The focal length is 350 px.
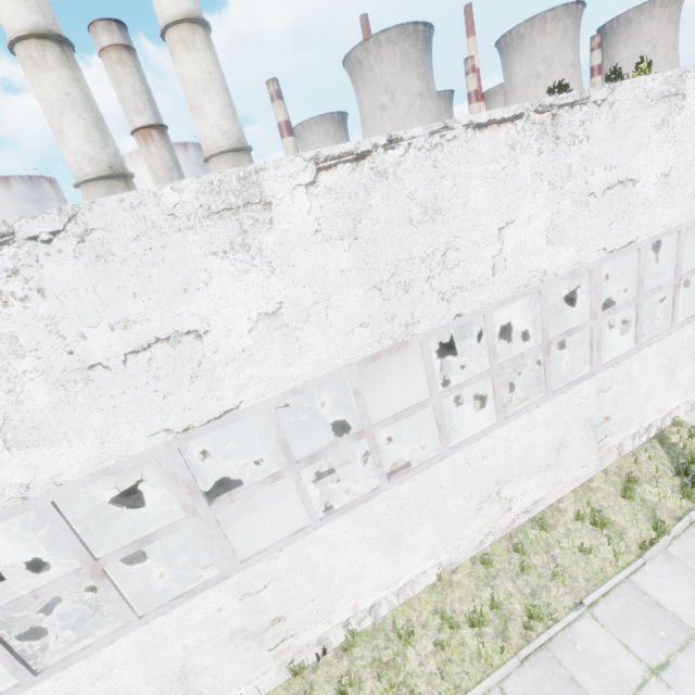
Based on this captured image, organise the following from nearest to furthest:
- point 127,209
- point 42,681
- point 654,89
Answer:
point 127,209 < point 42,681 < point 654,89

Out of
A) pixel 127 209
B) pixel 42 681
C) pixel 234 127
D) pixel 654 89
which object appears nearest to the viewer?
pixel 127 209

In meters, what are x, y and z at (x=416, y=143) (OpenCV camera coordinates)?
(0.93, -2.74, 4.68)

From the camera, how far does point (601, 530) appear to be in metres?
7.14

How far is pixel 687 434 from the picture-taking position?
8.59 m

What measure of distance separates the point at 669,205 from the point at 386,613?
984cm

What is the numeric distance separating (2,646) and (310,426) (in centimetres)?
964

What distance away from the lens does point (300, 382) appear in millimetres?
4895

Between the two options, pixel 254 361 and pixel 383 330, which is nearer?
pixel 254 361

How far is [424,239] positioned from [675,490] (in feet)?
26.1

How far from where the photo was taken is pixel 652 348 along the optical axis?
7969mm

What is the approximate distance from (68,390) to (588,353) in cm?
891

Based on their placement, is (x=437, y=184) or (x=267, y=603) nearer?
(x=437, y=184)

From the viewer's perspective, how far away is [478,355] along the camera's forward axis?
49.4ft

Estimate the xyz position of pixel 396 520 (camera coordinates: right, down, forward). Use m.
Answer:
(0.89, 3.12, 6.26)

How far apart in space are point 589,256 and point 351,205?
4.84m

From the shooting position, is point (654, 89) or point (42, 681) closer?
point (42, 681)

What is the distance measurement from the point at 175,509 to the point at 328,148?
10.2m

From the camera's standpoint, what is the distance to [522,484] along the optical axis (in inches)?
291

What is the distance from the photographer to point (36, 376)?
3.73 meters

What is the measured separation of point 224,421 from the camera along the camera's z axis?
183 inches

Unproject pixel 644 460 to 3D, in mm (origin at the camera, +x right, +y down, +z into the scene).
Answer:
(7138, 2727, 8352)

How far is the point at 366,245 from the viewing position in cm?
477
